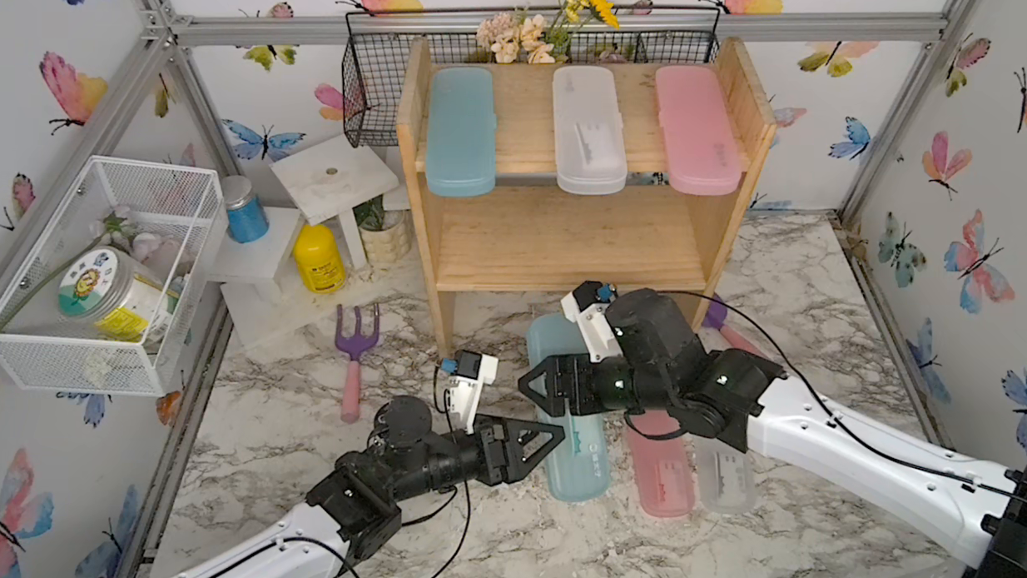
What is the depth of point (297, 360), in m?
1.030
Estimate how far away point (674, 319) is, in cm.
59.1
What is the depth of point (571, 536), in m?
0.855
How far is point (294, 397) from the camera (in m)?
0.989
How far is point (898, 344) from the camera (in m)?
1.102
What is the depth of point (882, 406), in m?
0.974
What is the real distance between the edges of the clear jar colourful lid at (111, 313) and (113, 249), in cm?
7.0
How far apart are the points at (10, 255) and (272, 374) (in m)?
0.429
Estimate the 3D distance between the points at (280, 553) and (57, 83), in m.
0.652
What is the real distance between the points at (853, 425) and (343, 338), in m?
0.789
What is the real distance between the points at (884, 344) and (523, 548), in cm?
68.7
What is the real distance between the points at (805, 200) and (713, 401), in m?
0.854
